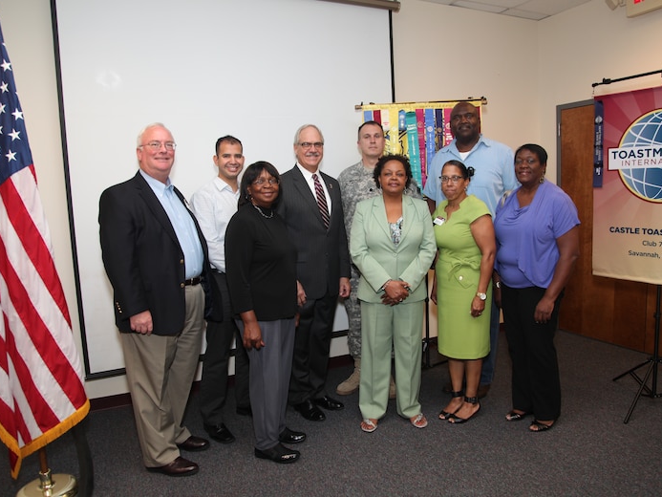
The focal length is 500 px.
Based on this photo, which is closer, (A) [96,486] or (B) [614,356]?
(A) [96,486]

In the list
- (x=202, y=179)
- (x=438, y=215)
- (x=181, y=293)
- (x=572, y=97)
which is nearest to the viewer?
(x=181, y=293)

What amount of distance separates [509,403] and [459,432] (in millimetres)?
574

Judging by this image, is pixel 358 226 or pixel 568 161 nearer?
pixel 358 226

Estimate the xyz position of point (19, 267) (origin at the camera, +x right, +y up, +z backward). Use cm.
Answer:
(-140, -8, -227)

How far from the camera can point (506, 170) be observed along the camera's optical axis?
336 centimetres

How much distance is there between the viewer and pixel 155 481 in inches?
103

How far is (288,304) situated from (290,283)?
11cm

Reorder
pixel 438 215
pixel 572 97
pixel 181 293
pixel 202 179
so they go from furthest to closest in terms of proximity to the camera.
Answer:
pixel 572 97 > pixel 202 179 > pixel 438 215 > pixel 181 293

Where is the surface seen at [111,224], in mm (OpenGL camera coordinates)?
(-1028, 114, -2354)

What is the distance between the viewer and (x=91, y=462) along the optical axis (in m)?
2.52

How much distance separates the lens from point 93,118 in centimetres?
333

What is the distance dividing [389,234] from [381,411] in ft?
3.62

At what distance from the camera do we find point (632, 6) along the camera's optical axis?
13.3 ft

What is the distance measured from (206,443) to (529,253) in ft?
7.11

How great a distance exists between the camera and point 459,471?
8.40 ft

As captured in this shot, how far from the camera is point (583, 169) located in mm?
4688

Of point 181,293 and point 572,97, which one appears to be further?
point 572,97

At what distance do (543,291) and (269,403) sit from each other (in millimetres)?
1656

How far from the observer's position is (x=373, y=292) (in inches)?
116

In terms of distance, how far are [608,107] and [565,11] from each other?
1.64m

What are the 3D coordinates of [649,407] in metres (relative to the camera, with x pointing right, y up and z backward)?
(2.08, -1.04, -3.19)

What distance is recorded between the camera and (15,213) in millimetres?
2271
